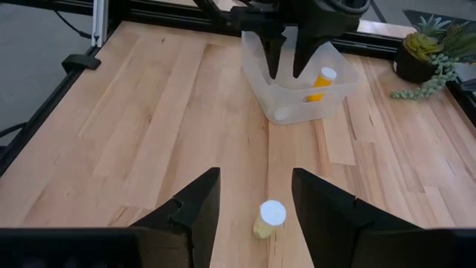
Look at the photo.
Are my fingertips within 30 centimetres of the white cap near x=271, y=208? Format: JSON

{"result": true}

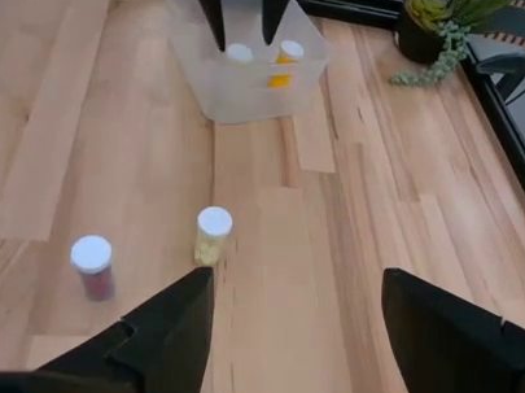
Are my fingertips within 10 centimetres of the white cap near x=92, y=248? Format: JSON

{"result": false}

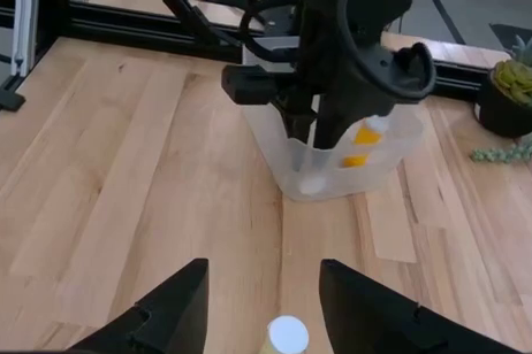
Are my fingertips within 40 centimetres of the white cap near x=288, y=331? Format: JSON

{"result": true}

